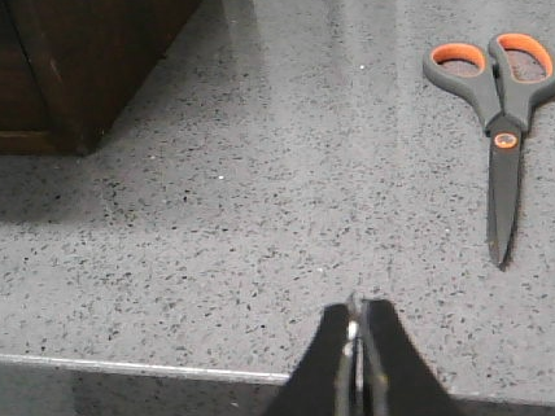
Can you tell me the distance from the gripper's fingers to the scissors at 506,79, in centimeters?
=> approximately 27.6 cm
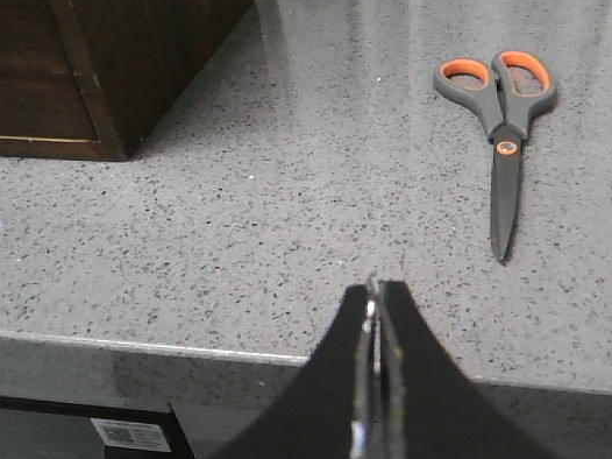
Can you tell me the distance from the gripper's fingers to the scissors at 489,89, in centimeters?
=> approximately 27.5 cm
